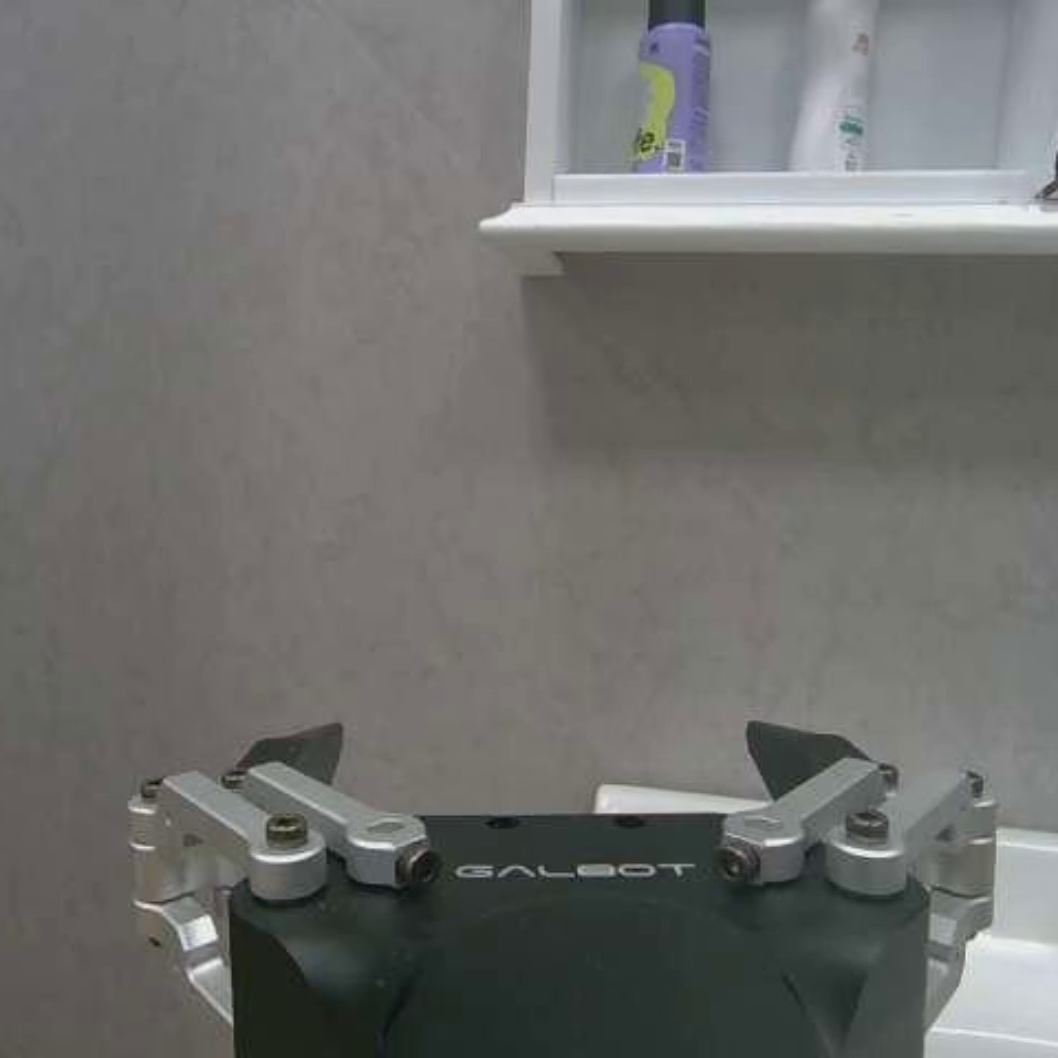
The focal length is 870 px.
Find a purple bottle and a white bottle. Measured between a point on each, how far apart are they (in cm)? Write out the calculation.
Purple bottle: pixel (677, 49), depth ~ 50.2 cm
White bottle: pixel (829, 144), depth ~ 50.5 cm
Offset in the image plane ~ 10.5 cm
Depth offset = 50.5 - 50.2 = 0.3 cm
Total distance = sqrt(offset in the image plane**2 + depth offset**2) = sqrt(10.5**2 + 0.3**2) = 10.5 cm
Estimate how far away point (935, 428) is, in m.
0.56
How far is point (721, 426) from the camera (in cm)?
58.6
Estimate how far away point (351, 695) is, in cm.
67.0
